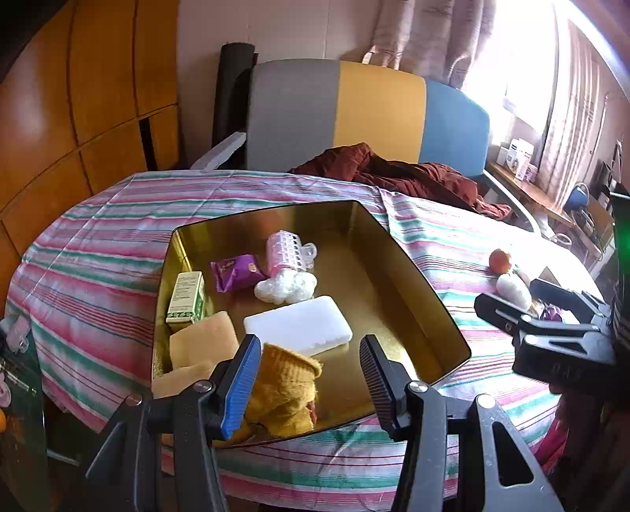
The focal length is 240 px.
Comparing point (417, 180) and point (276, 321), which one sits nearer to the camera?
point (276, 321)

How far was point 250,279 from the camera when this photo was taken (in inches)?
11.02

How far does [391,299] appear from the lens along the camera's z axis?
0.973 feet

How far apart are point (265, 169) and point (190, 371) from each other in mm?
1032

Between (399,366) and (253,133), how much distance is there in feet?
3.599

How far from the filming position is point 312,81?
0.774 metres

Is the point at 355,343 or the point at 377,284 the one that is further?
the point at 377,284

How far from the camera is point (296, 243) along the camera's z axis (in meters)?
0.319

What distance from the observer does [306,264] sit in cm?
31.6

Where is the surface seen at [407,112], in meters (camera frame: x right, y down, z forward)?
(0.418, -0.698, 0.798)

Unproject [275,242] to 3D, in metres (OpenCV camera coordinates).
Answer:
(-0.044, -0.042, 0.307)

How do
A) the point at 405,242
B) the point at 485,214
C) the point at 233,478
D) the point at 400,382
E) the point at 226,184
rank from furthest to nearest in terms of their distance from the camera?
the point at 485,214
the point at 226,184
the point at 405,242
the point at 233,478
the point at 400,382

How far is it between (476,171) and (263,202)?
107.2 cm

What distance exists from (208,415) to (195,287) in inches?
8.25

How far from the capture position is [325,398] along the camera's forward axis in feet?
0.685

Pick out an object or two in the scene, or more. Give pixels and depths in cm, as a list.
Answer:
- crumpled mustard-yellow knitted sock (286, 390): 14.8 cm

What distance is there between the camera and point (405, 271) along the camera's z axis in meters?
0.280

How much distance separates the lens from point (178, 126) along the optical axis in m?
1.071
